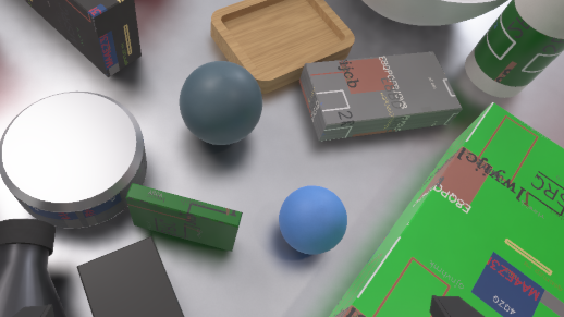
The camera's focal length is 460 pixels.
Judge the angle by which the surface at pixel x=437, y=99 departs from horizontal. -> About 0°
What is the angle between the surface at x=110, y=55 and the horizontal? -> About 90°
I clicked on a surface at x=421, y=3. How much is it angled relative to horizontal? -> About 79°
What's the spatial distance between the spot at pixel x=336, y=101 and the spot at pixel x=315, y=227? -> About 11 cm
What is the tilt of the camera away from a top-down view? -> About 31°
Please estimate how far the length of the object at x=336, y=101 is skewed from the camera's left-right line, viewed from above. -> About 14°
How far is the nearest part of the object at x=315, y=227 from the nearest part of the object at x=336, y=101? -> About 5 cm
